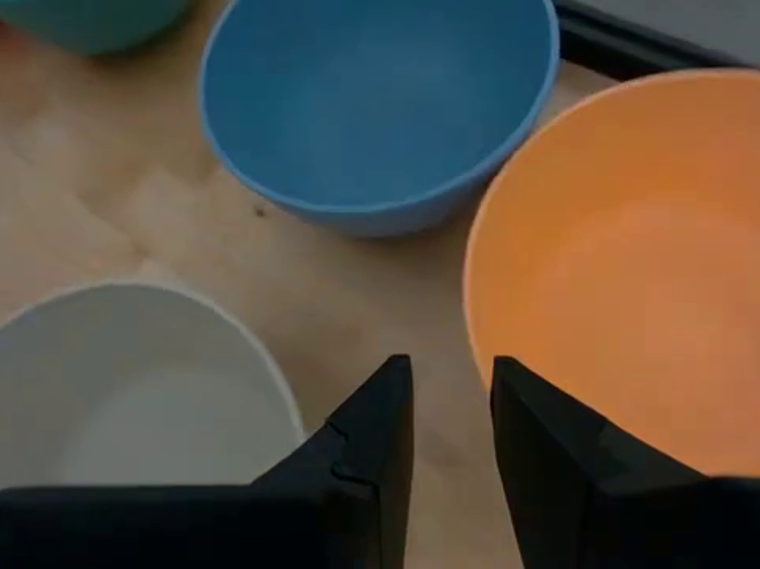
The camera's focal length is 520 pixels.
After going 2 in forward, am I still short of the grey-white bowl at (89, 393)?
A: Yes
B: No

A

Is the grey-white bowl at (89, 393) positioned to the left or right of the gripper in this frame?
A: left
B: right

A

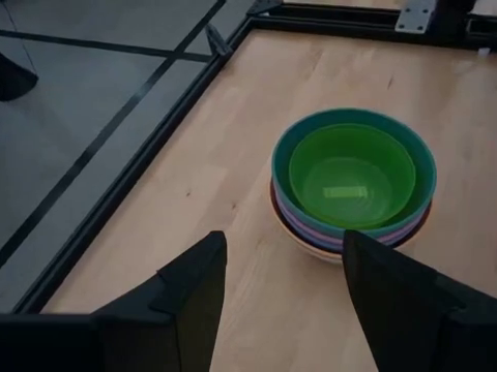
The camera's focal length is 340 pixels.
After going 5 in forward, am I still short of the lime green bowl at (351, 177)?
A: No
B: Yes

B

Is the lime green bowl at (351, 177) positioned to the left or right of the gripper in this frame?
A: right
B: left

A

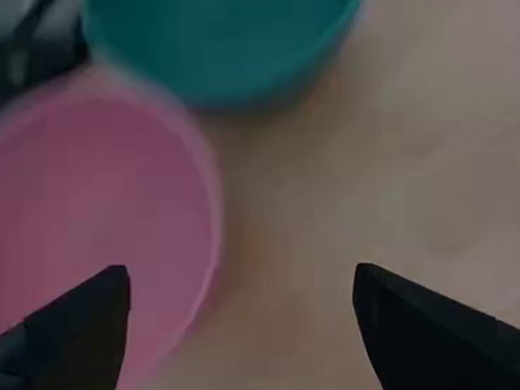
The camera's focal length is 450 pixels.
After going 10 in forward, am I still short of the pink bowl at (77, 225)?
A: No
B: Yes

A

Is the pink bowl at (77, 225) positioned to the left or right of the gripper in this frame?
A: left
B: right

A

